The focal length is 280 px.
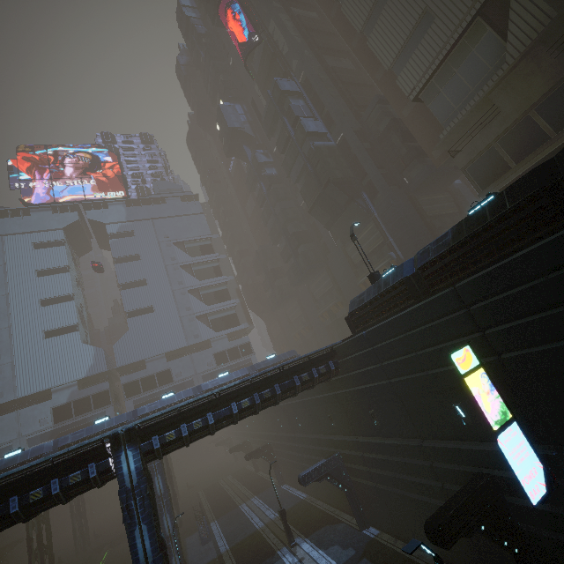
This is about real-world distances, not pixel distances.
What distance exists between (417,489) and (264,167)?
151 feet

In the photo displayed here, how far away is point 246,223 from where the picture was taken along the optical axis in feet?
222

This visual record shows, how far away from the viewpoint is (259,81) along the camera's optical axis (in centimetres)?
4716

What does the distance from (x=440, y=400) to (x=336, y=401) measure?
8714 millimetres

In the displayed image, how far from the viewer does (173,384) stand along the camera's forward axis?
5075 cm

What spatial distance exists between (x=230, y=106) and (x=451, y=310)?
55.0 m

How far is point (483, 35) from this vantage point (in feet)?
68.8

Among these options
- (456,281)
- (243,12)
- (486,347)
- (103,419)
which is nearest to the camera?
(486,347)

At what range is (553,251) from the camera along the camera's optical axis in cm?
802

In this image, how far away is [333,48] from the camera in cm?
4053

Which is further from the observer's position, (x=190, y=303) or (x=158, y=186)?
(x=158, y=186)

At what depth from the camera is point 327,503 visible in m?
25.5

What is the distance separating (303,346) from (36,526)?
41.8m

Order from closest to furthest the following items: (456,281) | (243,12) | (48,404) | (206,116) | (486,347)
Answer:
1. (486,347)
2. (456,281)
3. (48,404)
4. (243,12)
5. (206,116)

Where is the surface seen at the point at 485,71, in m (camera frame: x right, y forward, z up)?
(15.39, 21.36, 15.92)

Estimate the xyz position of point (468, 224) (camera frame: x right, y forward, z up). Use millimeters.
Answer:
(7079, 10711, 2192)

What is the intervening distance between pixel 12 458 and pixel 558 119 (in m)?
46.3

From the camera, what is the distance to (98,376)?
49250 mm

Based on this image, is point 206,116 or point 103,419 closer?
point 103,419

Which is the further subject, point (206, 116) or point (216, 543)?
point (206, 116)

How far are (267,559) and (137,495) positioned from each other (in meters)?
15.1

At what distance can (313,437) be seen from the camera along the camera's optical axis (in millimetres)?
24844

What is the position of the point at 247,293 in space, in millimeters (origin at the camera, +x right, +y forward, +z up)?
(-8378, 67875, -2651)
